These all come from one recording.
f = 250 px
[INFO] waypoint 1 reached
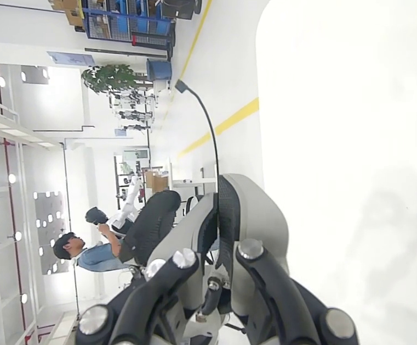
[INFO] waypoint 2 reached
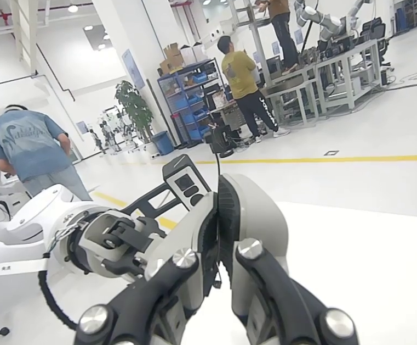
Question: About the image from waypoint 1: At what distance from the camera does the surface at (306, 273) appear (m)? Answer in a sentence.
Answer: The z-distance from the camera to the surface at (306, 273) is 0.4 m.

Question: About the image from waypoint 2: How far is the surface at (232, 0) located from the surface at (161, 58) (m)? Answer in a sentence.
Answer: A string stretched from the surface at (232, 0) to the surface at (161, 58) would measure 1.7 m.

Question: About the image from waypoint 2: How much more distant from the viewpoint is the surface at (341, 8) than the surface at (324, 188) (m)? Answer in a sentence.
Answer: The additional distance from the camera to the surface at (341, 8), beyond the surface at (324, 188), is 2.8 m.

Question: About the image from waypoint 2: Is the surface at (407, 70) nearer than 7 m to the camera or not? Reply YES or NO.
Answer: YES.

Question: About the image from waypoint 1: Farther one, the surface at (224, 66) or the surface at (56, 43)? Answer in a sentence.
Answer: Of the surface at (224, 66) and the surface at (56, 43), the one farther from the camera is the surface at (56, 43).

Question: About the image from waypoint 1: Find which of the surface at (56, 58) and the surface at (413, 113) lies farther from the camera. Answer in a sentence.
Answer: Of the surface at (56, 58) and the surface at (413, 113), the one sitting further away is the surface at (56, 58).

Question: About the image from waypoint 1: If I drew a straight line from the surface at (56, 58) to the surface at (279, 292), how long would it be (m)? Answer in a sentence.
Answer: The 3D distance between the surface at (56, 58) and the surface at (279, 292) comes to 5.7 m.

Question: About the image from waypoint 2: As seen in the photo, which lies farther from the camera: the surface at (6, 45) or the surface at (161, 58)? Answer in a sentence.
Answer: Looking at the surface at (6, 45) and the surface at (161, 58), the one further back is the surface at (6, 45).

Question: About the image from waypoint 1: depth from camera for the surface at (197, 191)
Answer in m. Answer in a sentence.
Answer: Measured from the camera, the surface at (197, 191) is 3.4 m away.

